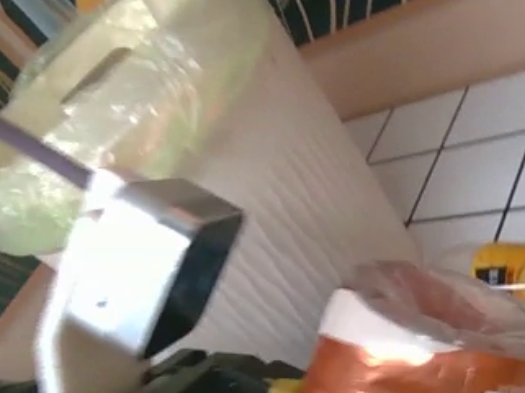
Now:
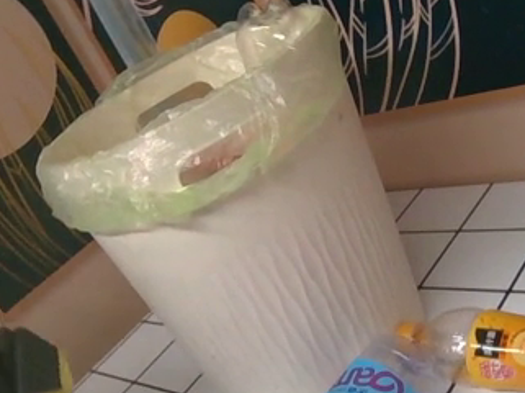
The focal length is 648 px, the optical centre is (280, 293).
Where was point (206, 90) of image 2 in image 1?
[129, 56]
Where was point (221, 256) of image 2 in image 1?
hidden
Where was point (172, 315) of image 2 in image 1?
hidden
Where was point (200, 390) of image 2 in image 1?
hidden
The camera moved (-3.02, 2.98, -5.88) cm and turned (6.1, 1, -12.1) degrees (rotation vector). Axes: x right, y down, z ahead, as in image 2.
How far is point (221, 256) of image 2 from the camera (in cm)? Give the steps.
In image 1: hidden, so can't triangulate
Depth ~ 47.0 cm
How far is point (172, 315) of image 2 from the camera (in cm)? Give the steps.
In image 1: hidden, so can't triangulate
Depth ~ 53.4 cm
